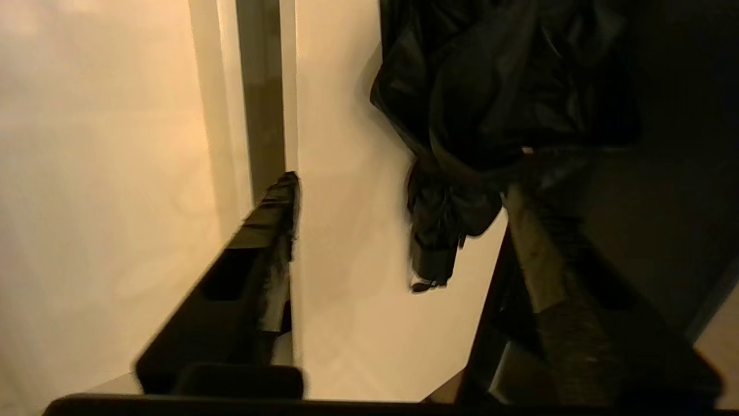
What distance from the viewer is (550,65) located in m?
0.234

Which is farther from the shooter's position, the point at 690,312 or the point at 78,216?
the point at 690,312

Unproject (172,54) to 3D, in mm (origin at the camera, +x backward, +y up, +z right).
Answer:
(-266, 113, -144)

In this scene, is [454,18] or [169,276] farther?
[169,276]

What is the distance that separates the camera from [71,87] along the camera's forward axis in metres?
0.240

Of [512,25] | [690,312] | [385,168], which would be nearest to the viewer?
[512,25]

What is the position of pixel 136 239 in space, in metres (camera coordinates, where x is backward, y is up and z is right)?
(-0.306, -0.023, -0.195)

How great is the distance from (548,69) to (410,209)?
0.142m

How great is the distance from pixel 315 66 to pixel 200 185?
0.570 ft

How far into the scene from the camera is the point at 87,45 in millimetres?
236

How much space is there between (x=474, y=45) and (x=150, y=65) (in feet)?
0.726

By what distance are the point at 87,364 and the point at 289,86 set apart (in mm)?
313

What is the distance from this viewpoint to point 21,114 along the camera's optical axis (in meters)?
0.232

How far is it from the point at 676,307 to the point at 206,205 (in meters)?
0.548

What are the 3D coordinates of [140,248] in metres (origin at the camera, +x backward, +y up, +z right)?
(-0.312, -0.032, -0.195)

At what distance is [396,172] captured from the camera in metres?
0.283

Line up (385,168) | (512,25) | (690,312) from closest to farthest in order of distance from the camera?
1. (512,25)
2. (385,168)
3. (690,312)

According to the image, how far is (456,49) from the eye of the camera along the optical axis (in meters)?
0.199

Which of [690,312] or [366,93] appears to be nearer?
[366,93]

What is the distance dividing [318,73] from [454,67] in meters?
0.075

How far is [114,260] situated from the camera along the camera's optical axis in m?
0.303

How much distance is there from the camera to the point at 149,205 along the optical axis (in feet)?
0.986

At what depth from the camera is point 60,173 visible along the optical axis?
256 mm
